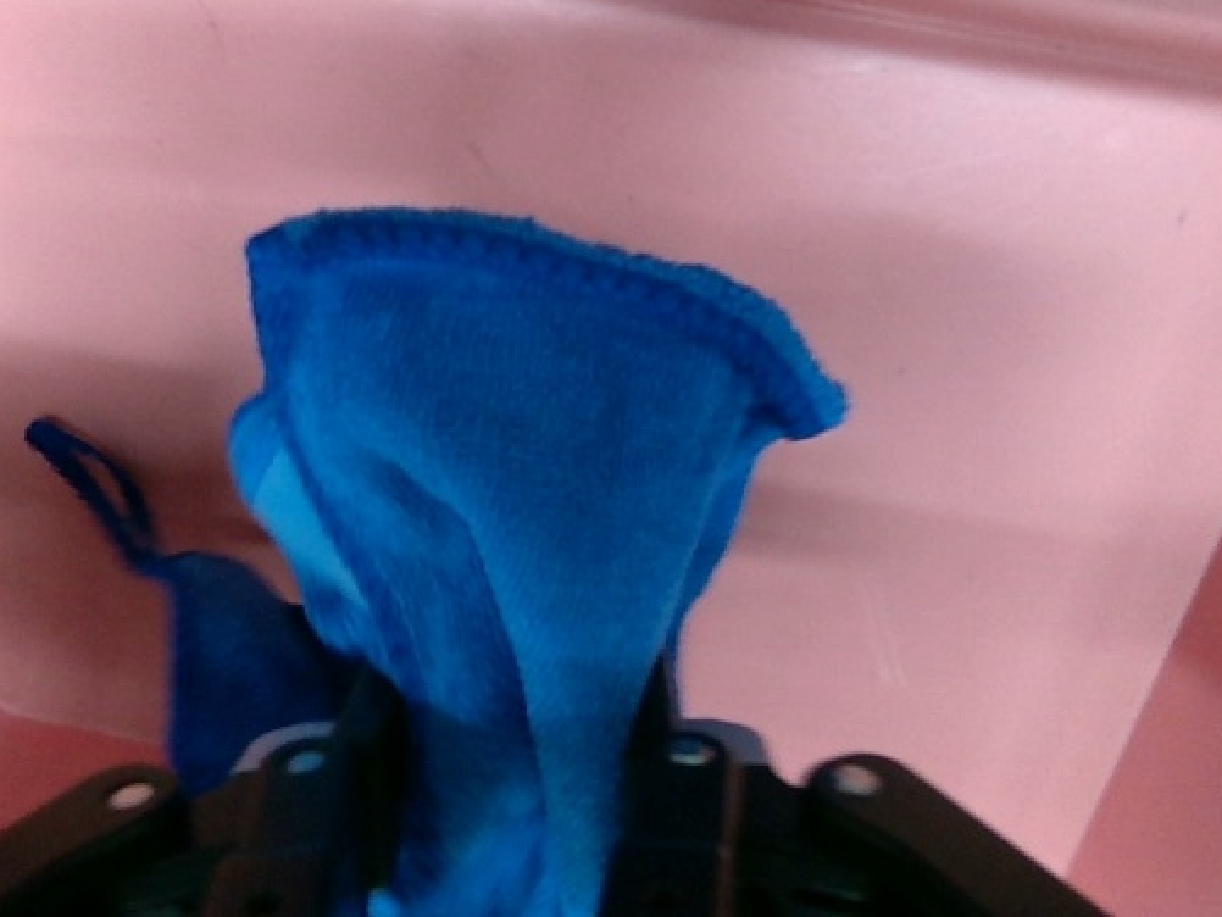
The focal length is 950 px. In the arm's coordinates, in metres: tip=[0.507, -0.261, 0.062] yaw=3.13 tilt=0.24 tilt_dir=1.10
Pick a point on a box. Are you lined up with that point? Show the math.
Box: pixel (128, 20)
Where the gripper would land: (519, 679)
Gap right in the image ≈ -0.086 m
Gap up in the image ≈ 0.109 m
Image right, in the arm's axes = (cos(yaw), sin(yaw)) = (cos(3.13), sin(3.13)) = (-1.000, 0.012)
Image up, in the arm's axes = (-sin(yaw), cos(yaw)) = (-0.012, -1.000)
Move = gap right · image right + gap up · image up = -0.086 · (-1.000, 0.012) + 0.109 · (-0.012, -1.000) = (0.085, -0.110) m
New position = tip + move = (0.507, -0.261) + (0.085, -0.110) = (0.592, -0.371) m
Length of the move = √(0.085² + (-0.110)²) = 0.139 m
Lined up (within 0.02 m)? 0.139 ≥ 0.02, so no
